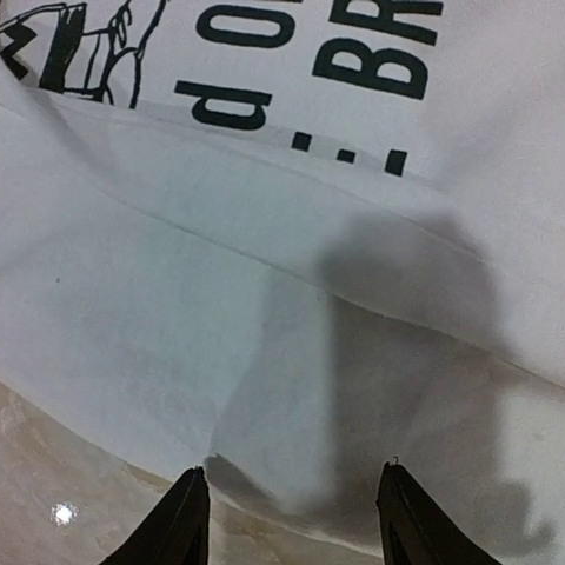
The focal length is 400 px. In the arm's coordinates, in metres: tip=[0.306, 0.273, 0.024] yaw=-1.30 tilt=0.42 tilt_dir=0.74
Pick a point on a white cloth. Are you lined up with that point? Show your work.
White cloth: pixel (178, 285)
Going straight down, the gripper lands at: (303, 463)
Offset right in the picture ≈ -0.035 m
Offset up in the picture ≈ 0.051 m
Picture right, in the arm's axes = (cos(yaw), sin(yaw)) = (cos(-1.30), sin(-1.30)) = (0.267, -0.964)
Picture up, in the arm's axes = (-sin(yaw), cos(yaw)) = (0.964, 0.267)
Move = offset right * picture right + offset up * picture up = -0.035 * (0.267, -0.964) + 0.051 * (0.964, 0.267) = (0.040, 0.047) m
New position = tip + move = (0.306, 0.273) + (0.040, 0.047) = (0.346, 0.320) m
Distance to move = sqrt(0.040^2 + 0.047^2) = 0.062 m
Lined up (within 0.02 m)? 0.062 >= 0.02, so no
